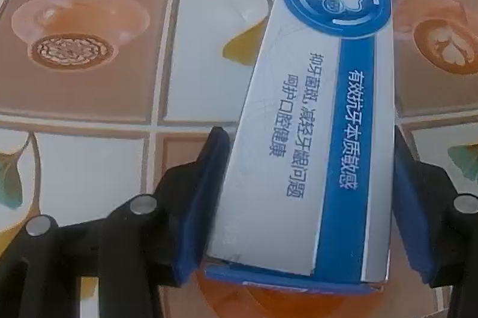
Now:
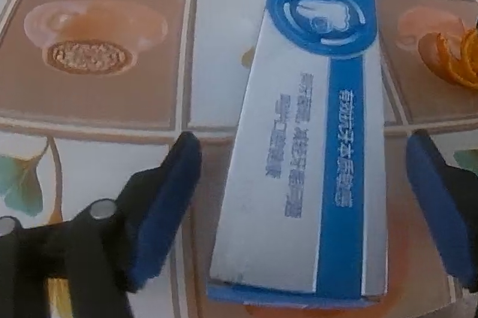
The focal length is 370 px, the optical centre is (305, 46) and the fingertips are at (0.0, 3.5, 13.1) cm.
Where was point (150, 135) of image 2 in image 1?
[126, 129]
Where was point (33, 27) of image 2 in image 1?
[21, 24]
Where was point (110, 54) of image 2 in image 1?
[91, 48]
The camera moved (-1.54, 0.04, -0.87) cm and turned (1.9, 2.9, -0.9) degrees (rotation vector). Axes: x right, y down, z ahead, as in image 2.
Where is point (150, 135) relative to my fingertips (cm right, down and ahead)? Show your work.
Same point in image 1: (126, 129)
Lens distortion: too large to triangulate
Depth: about 13.2 cm
Right of the camera: about -6.1 cm
Down from the camera: about 3.5 cm
Offset = (right, down, depth) - fingertips = (-6.1, 3.5, 13.2) - (0.0, 3.5, 13.1) = (-6.1, 0.0, 0.1) cm
Between the fingers? no
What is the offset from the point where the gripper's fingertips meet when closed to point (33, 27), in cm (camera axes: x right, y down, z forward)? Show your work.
Same point in image 1: (21, 24)
Lens distortion: too large to triangulate
Depth: about 14.7 cm
Right of the camera: about -13.5 cm
Down from the camera: about -0.9 cm
Offset = (right, down, depth) - fingertips = (-13.5, -0.9, 14.7) - (0.0, 3.5, 13.1) = (-13.5, -4.4, 1.6) cm
Between the fingers? no
